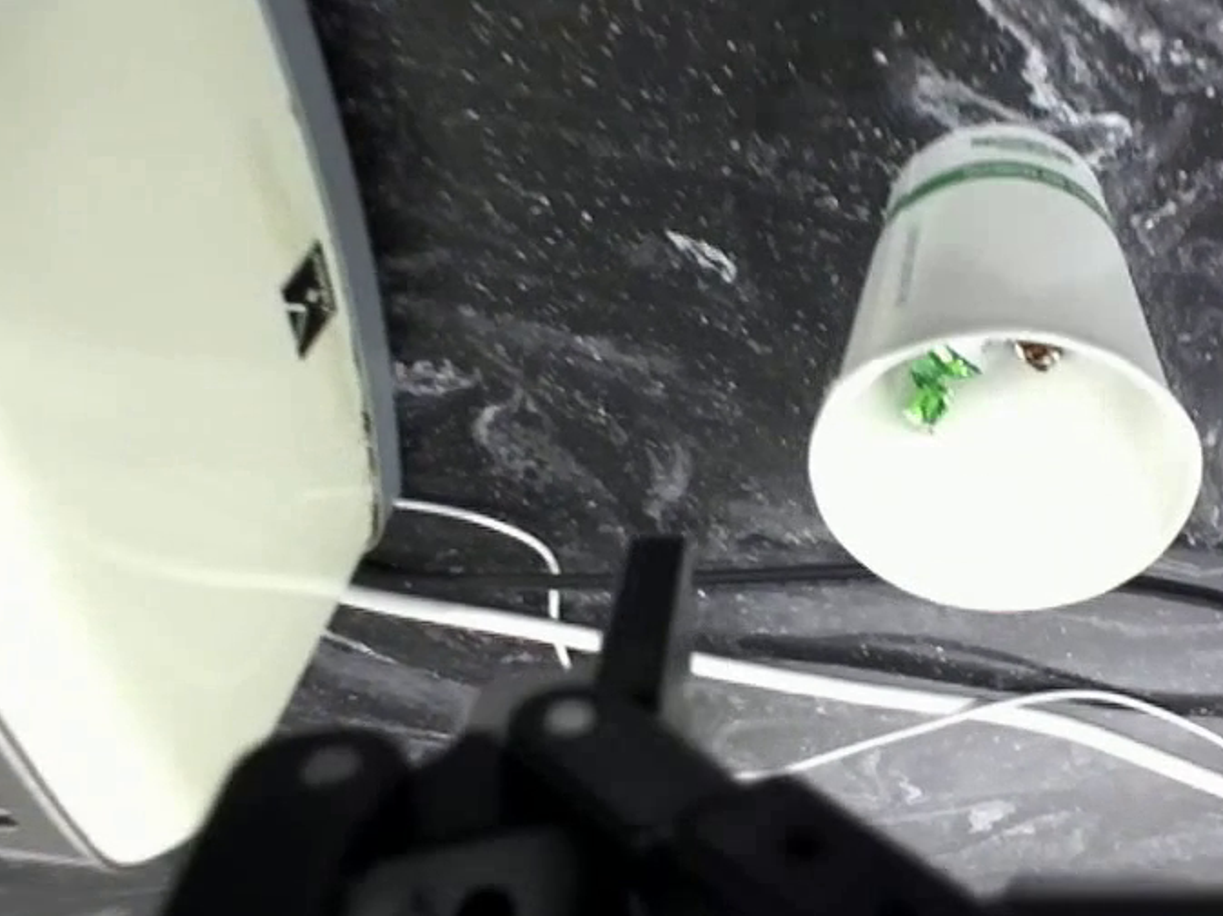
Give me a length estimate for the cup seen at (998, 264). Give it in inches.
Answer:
4.7 in.
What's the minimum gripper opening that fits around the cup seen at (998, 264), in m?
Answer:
0.085 m.
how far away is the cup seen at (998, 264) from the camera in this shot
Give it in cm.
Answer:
30.3 cm.
